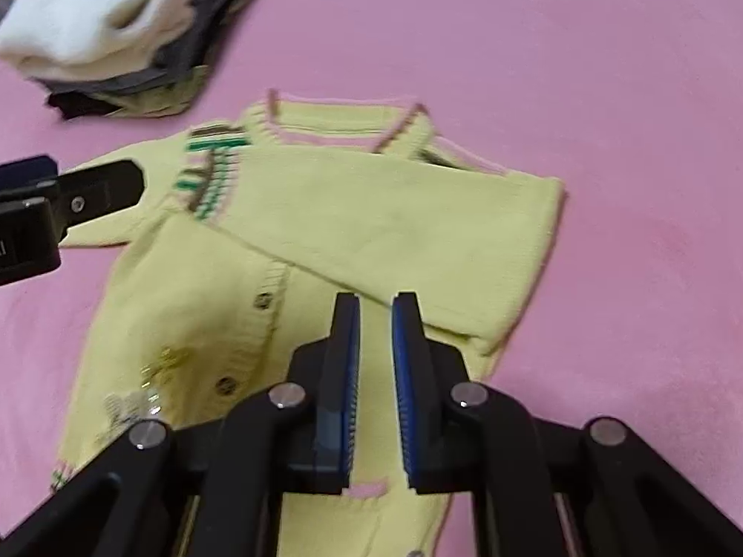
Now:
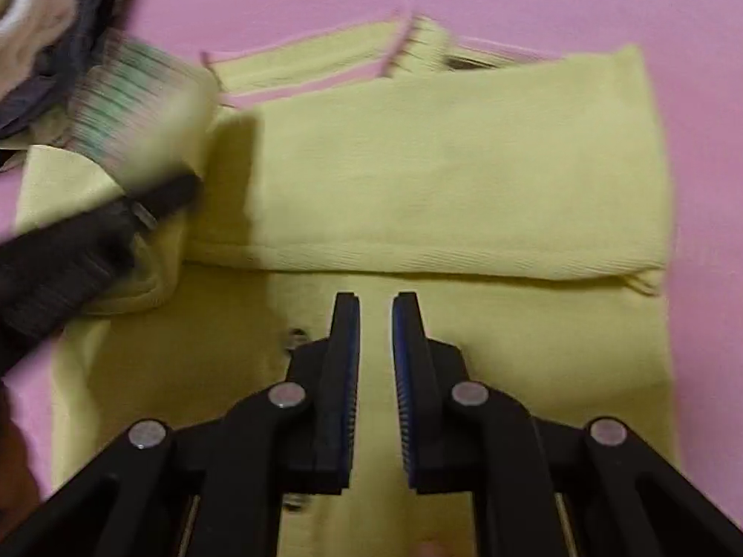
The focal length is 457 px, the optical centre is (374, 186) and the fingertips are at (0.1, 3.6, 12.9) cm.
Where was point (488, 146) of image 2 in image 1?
[417, 221]
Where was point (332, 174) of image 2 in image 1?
[316, 207]
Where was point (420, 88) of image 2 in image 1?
[393, 167]
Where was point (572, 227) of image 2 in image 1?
[443, 292]
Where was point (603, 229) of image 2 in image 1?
[462, 301]
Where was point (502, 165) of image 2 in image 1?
[420, 237]
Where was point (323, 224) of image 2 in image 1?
[300, 236]
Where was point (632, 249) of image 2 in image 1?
[473, 321]
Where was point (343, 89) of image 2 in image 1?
[345, 151]
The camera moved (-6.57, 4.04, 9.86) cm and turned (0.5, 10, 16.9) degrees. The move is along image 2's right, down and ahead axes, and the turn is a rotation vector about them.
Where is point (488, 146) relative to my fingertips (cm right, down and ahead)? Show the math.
In image 1: (417, 221)
Lens distortion: small
Without the rotation = (417, 221) rotated by (-0.5, -10, -16.9) degrees = (347, 223)
Disparity in x = 347 - 488 = -141 px
Pixels from centre = 347 - 374 = -27 px
Depth = (focal length * move right - pixels from centre * move ahead) / disparity = (457 * (-6.57) - (-27) * 9.86) / (-141) = (-3002.49 - (-266.22)) / (-141) = -2736.27 / (-141) = 19.4 cm
Right of the camera ≈ 5.0 cm
Down from the camera ≈ -1.7 cm
Offset = (right, down, depth) - fingertips = (5.0, -1.7, 19.4) - (0.1, 3.6, 12.9) = (4.9, -5.3, 6.5) cm
Between the fingers? no
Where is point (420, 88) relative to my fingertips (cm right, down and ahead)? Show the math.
In image 1: (393, 167)
Lens distortion: small
Without the rotation = (393, 167) rotated by (-0.5, -10, -16.9) degrees = (308, 178)
Disparity in x = 308 - 420 = -112 px
Pixels from centre = 308 - 374 = -66 px
Depth = (focal length * move right - pixels from centre * move ahead) / disparity = (457 * (-6.57) - (-66) * 9.86) / (-112) = (-3002.49 - (-650.76)) / (-112) = -2351.73 / (-112) = 21.0 cm
Right of the camera = (x - centre x) * depth / focal length = (420 - 374) * 21.0 / 457 = 2.1 cm
Down from the camera = (y - centre y) * depth / focal length = (88 - 186) * 21.0 / 457 = -4.5 cm
Offset = (right, down, depth) - fingertips = (2.1, -4.5, 21.0) - (0.1, 3.6, 12.9) = (2.0, -8.1, 8.1) cm
Between the fingers? no
